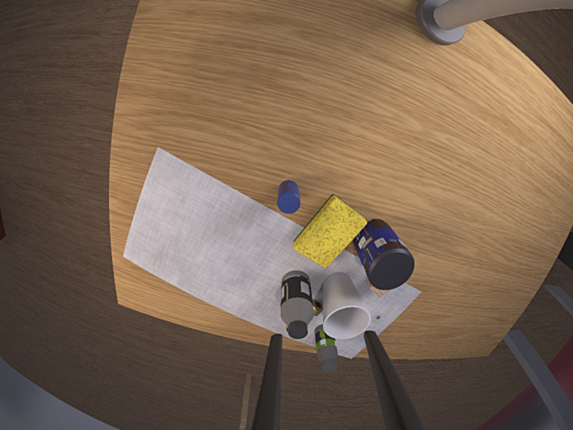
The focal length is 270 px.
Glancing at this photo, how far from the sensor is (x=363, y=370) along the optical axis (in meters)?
1.708

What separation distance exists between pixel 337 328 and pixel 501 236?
1.390 feet

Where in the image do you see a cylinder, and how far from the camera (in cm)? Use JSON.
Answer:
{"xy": [288, 197], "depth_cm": 36.2}

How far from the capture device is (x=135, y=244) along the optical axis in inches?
18.34

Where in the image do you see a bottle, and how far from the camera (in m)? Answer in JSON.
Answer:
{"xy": [296, 303], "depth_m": 0.399}

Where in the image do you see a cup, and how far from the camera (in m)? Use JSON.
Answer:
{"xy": [341, 298], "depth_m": 0.404}

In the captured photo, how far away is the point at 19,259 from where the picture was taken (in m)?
1.370

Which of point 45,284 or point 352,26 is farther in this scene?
point 45,284

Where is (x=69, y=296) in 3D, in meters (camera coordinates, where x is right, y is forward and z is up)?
(-1.641, 1.477, -0.617)

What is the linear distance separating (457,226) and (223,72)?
50.1cm

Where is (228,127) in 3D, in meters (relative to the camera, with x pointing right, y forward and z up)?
(-0.088, 0.385, 0.133)

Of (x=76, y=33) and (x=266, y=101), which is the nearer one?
(x=266, y=101)

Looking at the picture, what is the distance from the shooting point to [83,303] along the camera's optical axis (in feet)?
4.904

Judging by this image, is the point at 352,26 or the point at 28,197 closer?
the point at 352,26

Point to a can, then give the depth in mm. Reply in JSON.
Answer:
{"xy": [383, 256], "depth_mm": 346}

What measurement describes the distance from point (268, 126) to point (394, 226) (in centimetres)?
27.6

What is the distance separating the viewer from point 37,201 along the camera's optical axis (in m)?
1.178

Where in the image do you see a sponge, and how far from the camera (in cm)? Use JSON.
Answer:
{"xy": [329, 232], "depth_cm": 42.2}

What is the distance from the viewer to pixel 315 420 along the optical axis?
2067mm

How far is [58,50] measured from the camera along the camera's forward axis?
0.846 meters

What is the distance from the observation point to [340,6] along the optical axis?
30.9 cm

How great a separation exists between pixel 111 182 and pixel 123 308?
1.484 m
